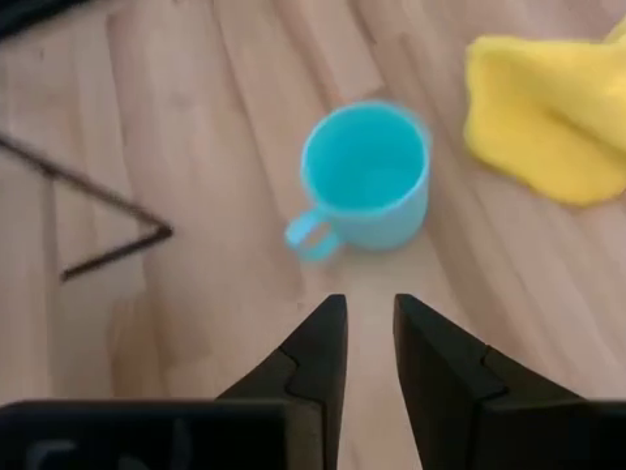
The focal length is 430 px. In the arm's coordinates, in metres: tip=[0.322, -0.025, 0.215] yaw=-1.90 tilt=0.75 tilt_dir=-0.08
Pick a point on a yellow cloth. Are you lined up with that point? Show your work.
Yellow cloth: pixel (590, 110)
Going straight down, the gripper lands at: (418, 367)
Offset right in the image: about 0.140 m
Offset up in the image: about 0.180 m
Image right, in the arm's axes = (cos(yaw), sin(yaw)) = (cos(-1.90), sin(-1.90)) = (-0.323, -0.946)
Image up, in the arm's axes = (-sin(yaw), cos(yaw)) = (0.946, -0.323)
Move = offset right * image right + offset up * image up = 0.140 * (-0.323, -0.946) + 0.180 * (0.946, -0.323) = (0.125, -0.191) m
Target = tip + move = (0.322, -0.025) + (0.125, -0.191) = (0.447, -0.216) m
Length of the move = sqrt(0.125^2 + (-0.191)^2) = 0.228 m
Lined up (within 0.02 m)? 0.228 >= 0.02, so no
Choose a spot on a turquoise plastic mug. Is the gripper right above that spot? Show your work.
Turquoise plastic mug: pixel (369, 142)
Going straight down, the gripper lands at: (418, 367)
Offset right in the image: about -0.025 m
Offset up in the image: about 0.162 m
Image right, in the arm's axes = (cos(yaw), sin(yaw)) = (cos(-1.90), sin(-1.90)) = (-0.323, -0.946)
Image up, in the arm's axes = (-sin(yaw), cos(yaw)) = (0.946, -0.323)
Move = offset right * image right + offset up * image up = -0.025 * (-0.323, -0.946) + 0.162 * (0.946, -0.323) = (0.161, -0.029) m
Target = tip + move = (0.322, -0.025) + (0.161, -0.029) = (0.483, -0.054) m
Length of the move = sqrt(0.161^2 + (-0.029)^2) = 0.164 m
Lined up (within 0.02 m)? 0.164 >= 0.02, so no
